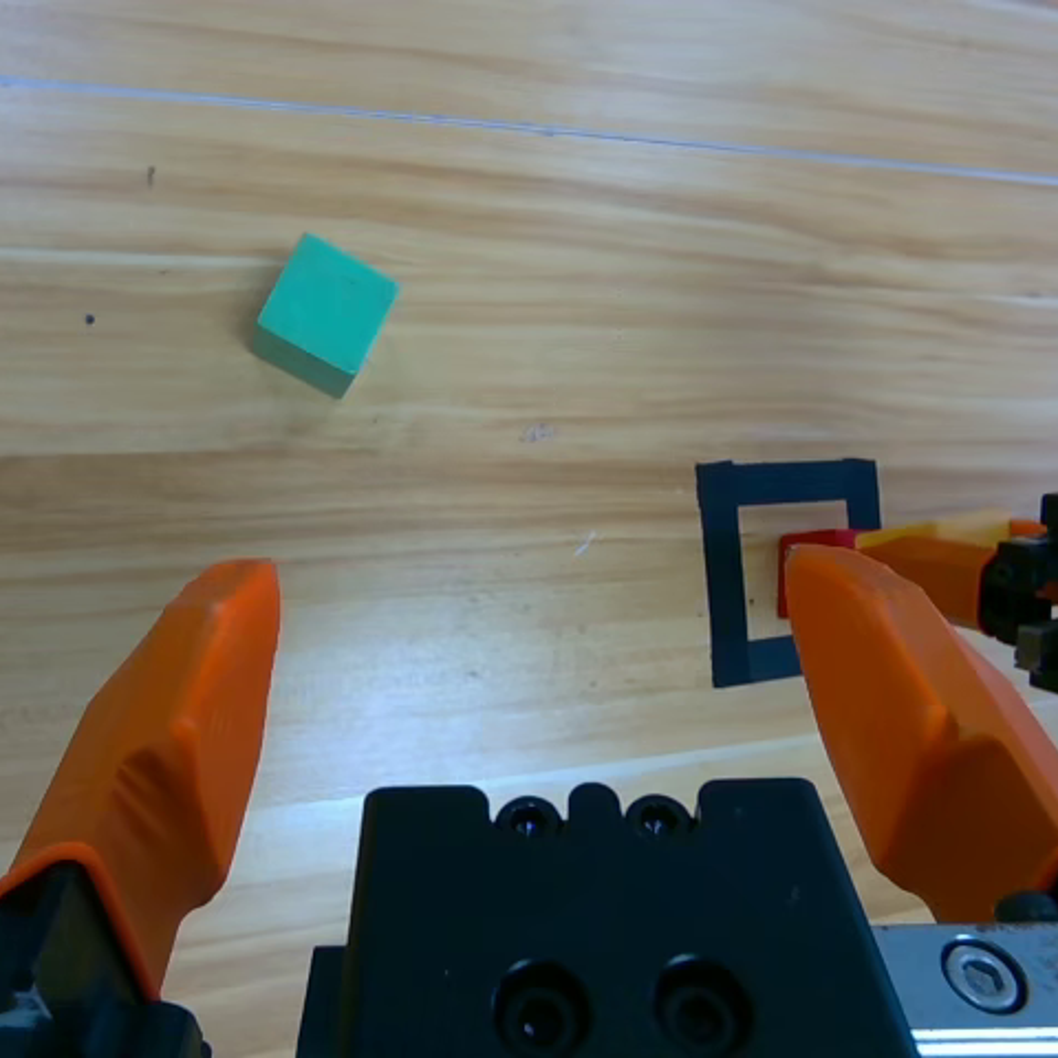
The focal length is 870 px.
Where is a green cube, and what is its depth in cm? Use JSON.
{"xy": [325, 314], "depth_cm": 31.4}
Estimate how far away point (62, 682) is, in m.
0.317
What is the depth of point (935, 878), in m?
0.099
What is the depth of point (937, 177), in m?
0.455
